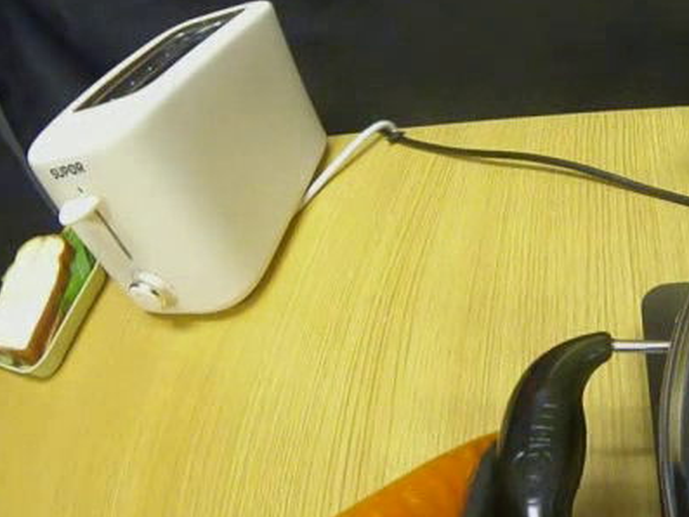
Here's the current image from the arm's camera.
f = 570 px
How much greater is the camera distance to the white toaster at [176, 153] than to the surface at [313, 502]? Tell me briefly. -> Roughly 2.3 inches farther from the camera.
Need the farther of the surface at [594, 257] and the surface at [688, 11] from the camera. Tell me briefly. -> The surface at [688, 11] is further away.
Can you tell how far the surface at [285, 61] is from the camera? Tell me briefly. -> It's roughly 16.6 inches from the lens.
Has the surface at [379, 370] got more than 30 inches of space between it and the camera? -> no
